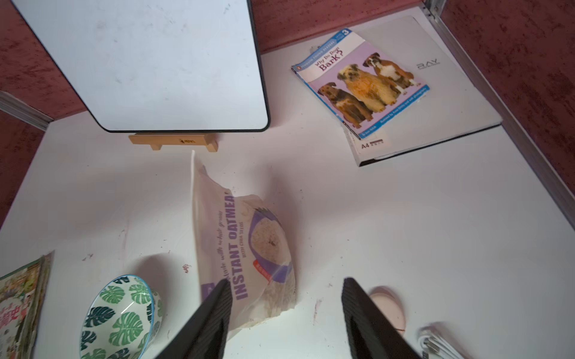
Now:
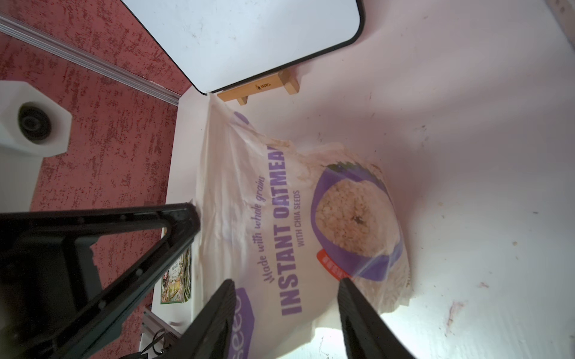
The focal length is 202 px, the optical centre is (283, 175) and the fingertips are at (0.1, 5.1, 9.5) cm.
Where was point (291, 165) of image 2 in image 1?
[238, 206]
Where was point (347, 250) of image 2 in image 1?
[268, 260]
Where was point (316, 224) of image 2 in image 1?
[251, 244]
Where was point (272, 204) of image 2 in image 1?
[227, 229]
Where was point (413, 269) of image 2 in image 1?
[296, 282]
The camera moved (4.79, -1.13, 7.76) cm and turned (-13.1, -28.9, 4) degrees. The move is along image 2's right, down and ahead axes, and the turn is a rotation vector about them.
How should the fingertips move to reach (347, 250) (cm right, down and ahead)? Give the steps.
In image 1: (268, 260)
Lens distortion: small, but non-square pixels can throw off triangulation
Depth ≈ 12.9 cm
Right of the camera ≈ 4.1 cm
Down from the camera ≈ 4.5 cm
Offset = (right, down, depth) − fingertips = (4.1, 4.5, 12.9) − (0.1, 5.1, 9.5) = (4.0, -0.6, 3.4) cm
Between the fingers? no
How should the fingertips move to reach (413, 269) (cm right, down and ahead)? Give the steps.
In image 1: (296, 282)
Lens distortion: small, but non-square pixels can throw off triangulation
Depth ≈ 20.7 cm
Right of the camera ≈ 13.3 cm
Down from the camera ≈ 9.0 cm
Offset = (right, down, depth) − fingertips = (13.3, 9.0, 20.7) − (0.1, 5.1, 9.5) = (13.2, 3.9, 11.2) cm
Between the fingers? no
